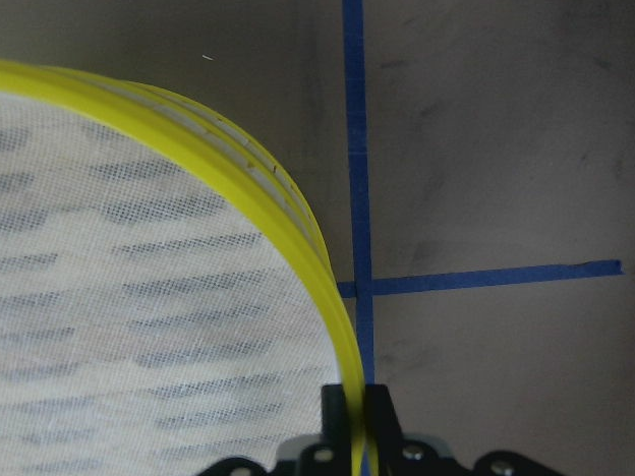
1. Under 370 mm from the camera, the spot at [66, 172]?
Yep
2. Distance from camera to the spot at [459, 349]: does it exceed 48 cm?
Nope
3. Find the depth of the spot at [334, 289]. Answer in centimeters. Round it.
15 cm.
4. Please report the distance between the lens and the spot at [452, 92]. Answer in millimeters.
I'd estimate 241 mm.
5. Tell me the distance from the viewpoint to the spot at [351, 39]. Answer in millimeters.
Roughly 231 mm.
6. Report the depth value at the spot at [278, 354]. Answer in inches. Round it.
Roughly 7 in from the viewpoint.
